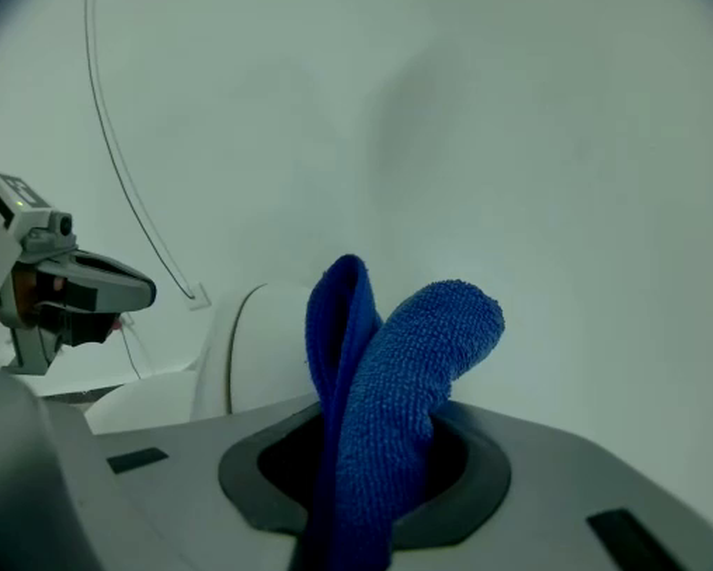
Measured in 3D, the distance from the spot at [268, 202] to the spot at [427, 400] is 68 cm.
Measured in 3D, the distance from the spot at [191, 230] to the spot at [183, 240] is 4 cm.
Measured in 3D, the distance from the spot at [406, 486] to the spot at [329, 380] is 5 cm.
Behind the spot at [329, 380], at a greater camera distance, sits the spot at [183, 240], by 48 cm.
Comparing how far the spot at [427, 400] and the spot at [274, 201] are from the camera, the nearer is the spot at [427, 400].
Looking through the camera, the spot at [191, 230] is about 56 cm away.
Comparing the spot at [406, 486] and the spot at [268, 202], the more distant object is the spot at [268, 202].
